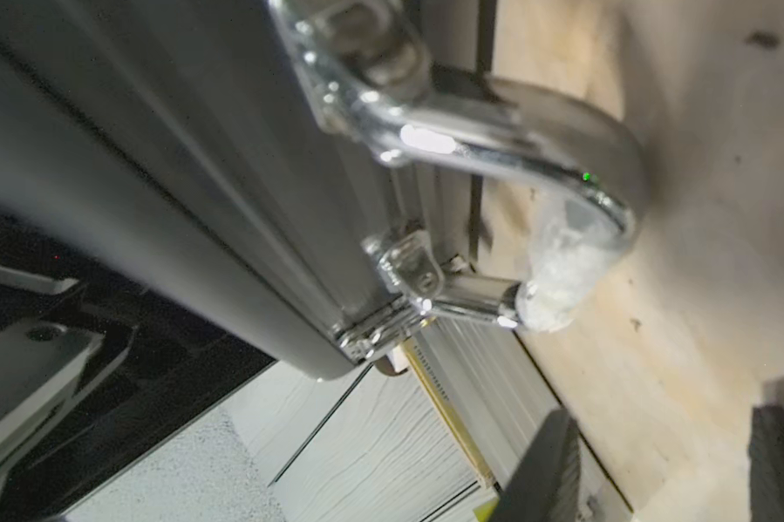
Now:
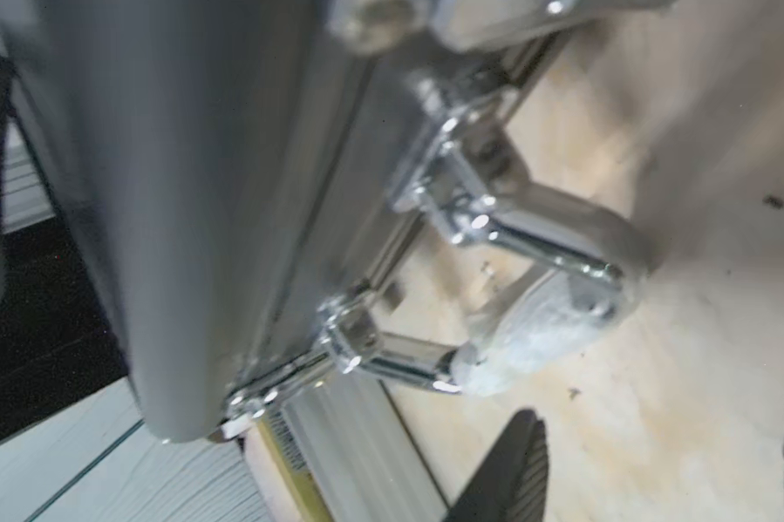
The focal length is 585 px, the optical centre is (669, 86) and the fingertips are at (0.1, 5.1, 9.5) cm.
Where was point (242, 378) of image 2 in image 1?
[340, 323]
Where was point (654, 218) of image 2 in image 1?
[645, 106]
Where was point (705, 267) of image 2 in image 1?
[712, 157]
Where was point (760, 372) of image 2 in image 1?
out of view
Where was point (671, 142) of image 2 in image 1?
out of view
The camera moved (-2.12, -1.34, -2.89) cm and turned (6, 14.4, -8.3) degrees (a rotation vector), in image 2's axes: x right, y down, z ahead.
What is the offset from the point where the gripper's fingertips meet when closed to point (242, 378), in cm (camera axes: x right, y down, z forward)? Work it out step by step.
In image 1: (340, 323)
Lens distortion: small
With the camera's turn undone = (340, 323) rotated by (-6, -14.4, 8.3) degrees = (34, 383)
Parallax in x = 34 - 242 = -208 px
Pixels from centre = 34 - 669 = -635 px
Depth = (focal length * move right - pixels from centre * move ahead) / parallax = (585 * (-2.12) - (-635) * (-2.89)) / (-208) = (-1240.2 - 1835.15) / (-208) = -3075.35 / (-208) = 14.8 cm
Right of the camera ~ -10.8 cm
Down from the camera ~ 6.9 cm
Offset = (right, down, depth) - fingertips = (-10.8, 6.9, 14.8) - (0.1, 5.1, 9.5) = (-10.9, 1.8, 5.3) cm
Between the fingers? no
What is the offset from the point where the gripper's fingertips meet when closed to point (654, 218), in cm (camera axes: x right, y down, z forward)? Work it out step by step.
In image 1: (645, 106)
Lens distortion: small
With the camera's turn undone = (645, 106) rotated by (-6, -14.4, 8.3) degrees = (485, 155)
Parallax in x = 485 - 654 = -169 px
Pixels from centre = 485 - 669 = -184 px
Depth = (focal length * move right - pixels from centre * move ahead) / parallax = (585 * (-2.12) - (-184) * (-2.89)) / (-169) = (-1240.2 - 531.76) / (-169) = -1771.96 / (-169) = 10.5 cm
Right of the camera ~ -0.3 cm
Down from the camera ~ 2.2 cm
Offset = (right, down, depth) - fingertips = (-0.3, 2.2, 10.5) - (0.1, 5.1, 9.5) = (-0.4, -2.9, 1.0) cm
Between the fingers? no
